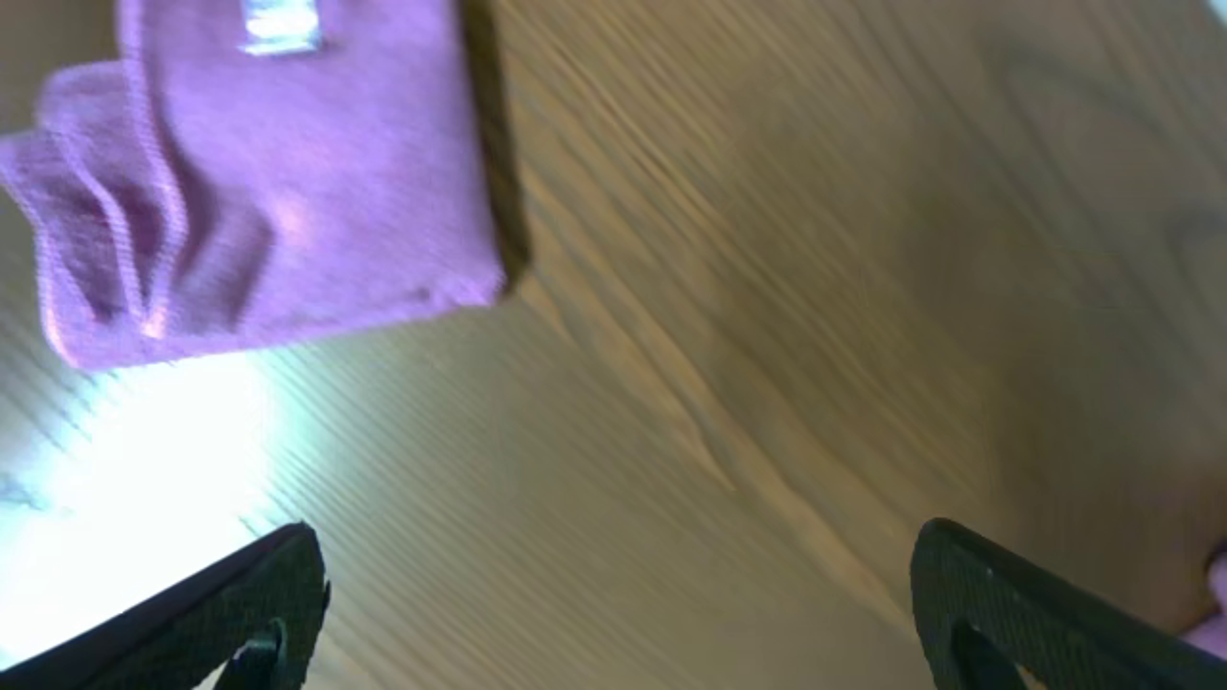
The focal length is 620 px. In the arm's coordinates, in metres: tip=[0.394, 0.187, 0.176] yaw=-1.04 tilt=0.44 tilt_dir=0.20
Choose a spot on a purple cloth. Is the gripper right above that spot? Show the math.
Purple cloth: pixel (250, 190)
Where the gripper would land: (545, 413)
Error right in the image: about -0.106 m
Error up in the image: about 0.086 m
Image right, in the arm's axes = (cos(yaw), sin(yaw)) = (cos(-1.04), sin(-1.04)) = (0.506, -0.862)
Image up, in the arm's axes = (-sin(yaw), cos(yaw)) = (0.862, 0.506)
Move = error right * image right + error up * image up = -0.106 * (0.506, -0.862) + 0.086 * (0.862, 0.506) = (0.020, 0.135) m
Goal = tip + move = (0.394, 0.187) + (0.020, 0.135) = (0.414, 0.322) m
Length of the move = sqrt(0.020^2 + 0.135^2) = 0.136 m
Lined up (within 0.02 m)? 0.136 >= 0.02, so no
